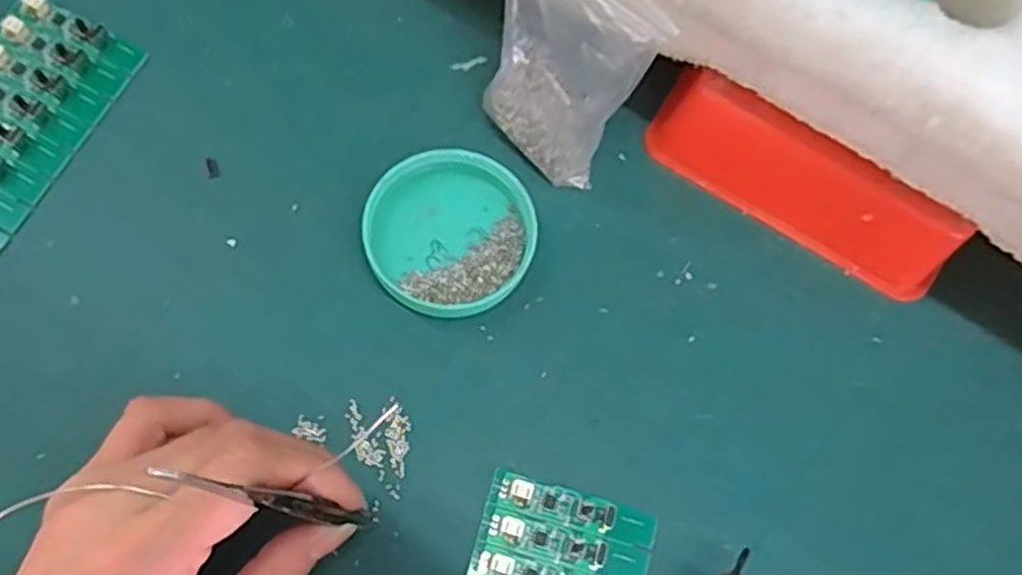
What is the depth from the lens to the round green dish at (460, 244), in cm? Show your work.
Opposite edges: (361, 234), (538, 234)
True span across the line of sight ~ 7.1 cm
Apparent span = 538 - 361 = 177 px
Focal length ~ 750 px
Depth = focal length * true span / apparent span = 750 * 7.1 / 177 = 30.1 cm
